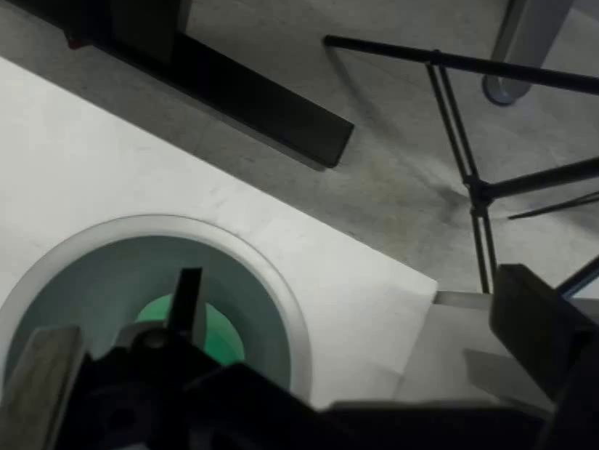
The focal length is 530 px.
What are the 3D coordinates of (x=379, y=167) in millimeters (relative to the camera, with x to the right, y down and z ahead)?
(170, -123, 1164)

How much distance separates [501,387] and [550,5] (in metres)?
1.238

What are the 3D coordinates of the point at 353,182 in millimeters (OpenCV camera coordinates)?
(114, -89, 1144)

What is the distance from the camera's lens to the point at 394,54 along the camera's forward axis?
42.37 inches

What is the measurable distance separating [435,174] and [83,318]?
101.5 cm

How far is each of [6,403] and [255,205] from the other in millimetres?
233

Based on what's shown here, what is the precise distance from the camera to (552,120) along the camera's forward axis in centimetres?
128.7

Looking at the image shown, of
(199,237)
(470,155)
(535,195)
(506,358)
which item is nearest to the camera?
(506,358)

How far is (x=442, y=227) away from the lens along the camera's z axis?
3.888 ft

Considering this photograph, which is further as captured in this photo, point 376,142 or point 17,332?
point 376,142

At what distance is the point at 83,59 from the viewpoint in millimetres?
1029

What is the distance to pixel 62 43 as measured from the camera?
3.351 feet

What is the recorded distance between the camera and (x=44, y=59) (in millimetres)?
1009

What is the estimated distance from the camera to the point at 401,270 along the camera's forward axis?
34.0 centimetres

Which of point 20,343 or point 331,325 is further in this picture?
point 331,325

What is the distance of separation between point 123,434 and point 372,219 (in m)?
1.051

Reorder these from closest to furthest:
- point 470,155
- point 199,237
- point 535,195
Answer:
1. point 199,237
2. point 470,155
3. point 535,195

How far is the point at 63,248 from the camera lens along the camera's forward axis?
279 millimetres

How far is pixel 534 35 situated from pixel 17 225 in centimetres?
123.1

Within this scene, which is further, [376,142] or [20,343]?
[376,142]

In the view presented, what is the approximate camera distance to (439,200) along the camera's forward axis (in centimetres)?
119.2

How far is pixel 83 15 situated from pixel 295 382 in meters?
0.924

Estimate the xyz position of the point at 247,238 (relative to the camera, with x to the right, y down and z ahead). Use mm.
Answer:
(-31, 8, 314)
